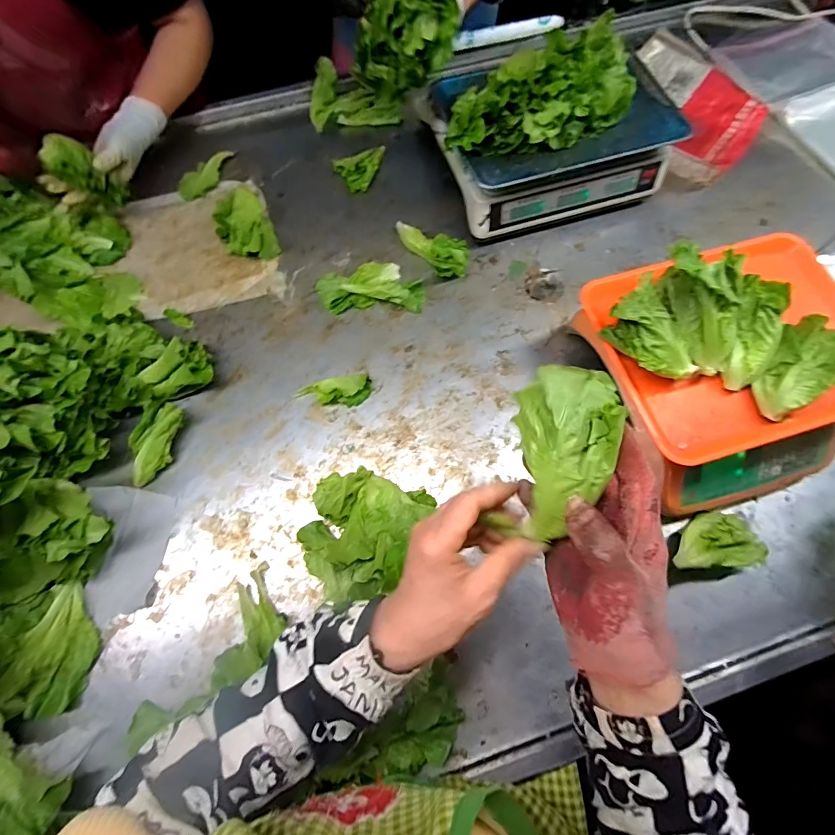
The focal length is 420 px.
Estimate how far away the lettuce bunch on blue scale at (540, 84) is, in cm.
55.4
